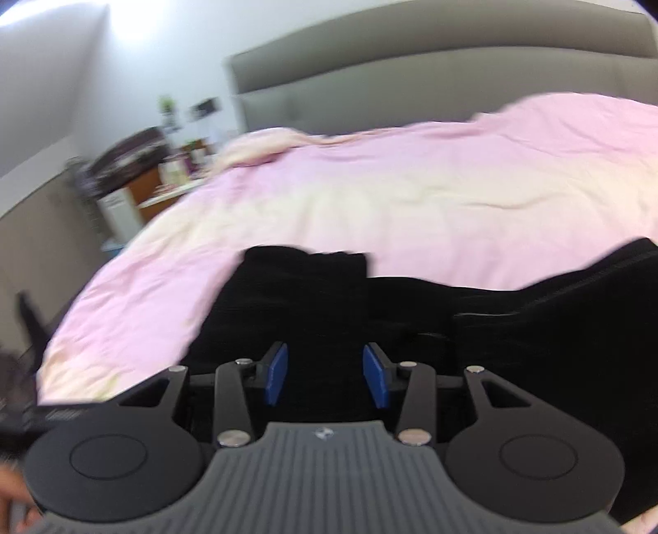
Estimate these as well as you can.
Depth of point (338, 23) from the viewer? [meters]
0.840 m.
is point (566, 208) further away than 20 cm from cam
Yes.
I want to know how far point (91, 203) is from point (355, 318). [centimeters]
277.3 cm.
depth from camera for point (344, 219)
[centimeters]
46.8 cm.
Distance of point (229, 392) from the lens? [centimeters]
7.3 cm.
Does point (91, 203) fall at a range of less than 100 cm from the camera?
No.
